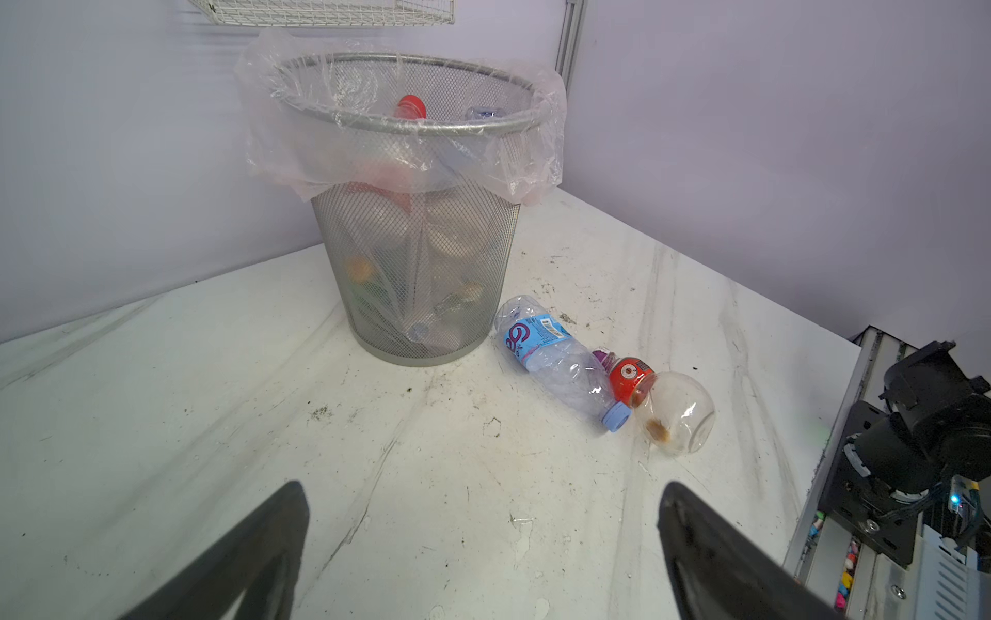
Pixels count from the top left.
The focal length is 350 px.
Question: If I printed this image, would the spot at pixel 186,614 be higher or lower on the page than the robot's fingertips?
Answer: lower

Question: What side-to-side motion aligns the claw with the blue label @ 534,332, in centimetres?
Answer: 6.5 cm to the right

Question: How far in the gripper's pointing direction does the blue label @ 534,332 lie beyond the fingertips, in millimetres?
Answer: roughly 311 mm

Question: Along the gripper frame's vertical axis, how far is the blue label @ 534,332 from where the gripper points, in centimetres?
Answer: 13.5 cm down

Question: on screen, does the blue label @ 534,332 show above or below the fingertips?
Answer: above

